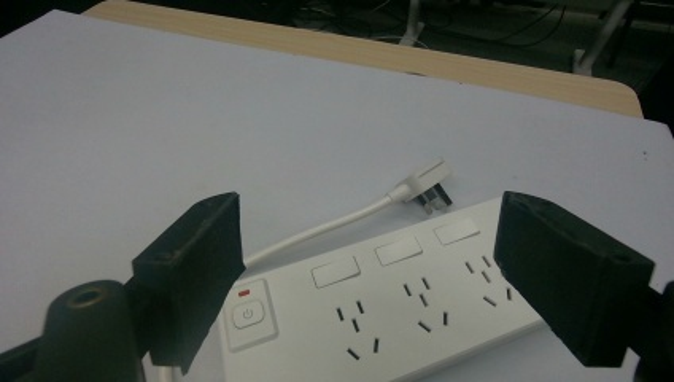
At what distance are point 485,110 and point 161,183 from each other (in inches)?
12.39

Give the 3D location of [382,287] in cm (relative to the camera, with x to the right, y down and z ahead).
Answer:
(2.9, 5.9, 21.2)

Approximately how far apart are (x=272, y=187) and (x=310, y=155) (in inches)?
1.91

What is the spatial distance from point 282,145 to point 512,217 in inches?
10.19

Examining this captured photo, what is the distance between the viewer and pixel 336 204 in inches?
11.11

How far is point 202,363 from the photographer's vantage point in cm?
20.9

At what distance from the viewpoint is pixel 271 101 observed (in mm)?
367

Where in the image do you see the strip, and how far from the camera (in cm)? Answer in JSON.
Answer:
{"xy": [382, 311], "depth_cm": 20.3}

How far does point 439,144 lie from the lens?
320mm

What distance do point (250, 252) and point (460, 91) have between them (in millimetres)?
269

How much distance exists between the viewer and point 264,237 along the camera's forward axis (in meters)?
0.264

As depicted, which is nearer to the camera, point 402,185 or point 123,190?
point 402,185

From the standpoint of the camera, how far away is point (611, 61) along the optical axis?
4.677 feet

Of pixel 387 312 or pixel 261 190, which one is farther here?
pixel 261 190

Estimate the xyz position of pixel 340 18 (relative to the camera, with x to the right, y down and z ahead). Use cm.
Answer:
(2.6, -80.5, 159.7)

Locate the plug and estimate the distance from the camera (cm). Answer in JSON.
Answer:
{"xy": [425, 187], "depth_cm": 25.0}

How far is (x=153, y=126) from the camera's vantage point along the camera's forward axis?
34.7 centimetres

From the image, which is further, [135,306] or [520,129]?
[520,129]

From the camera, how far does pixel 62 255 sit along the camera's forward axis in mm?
259
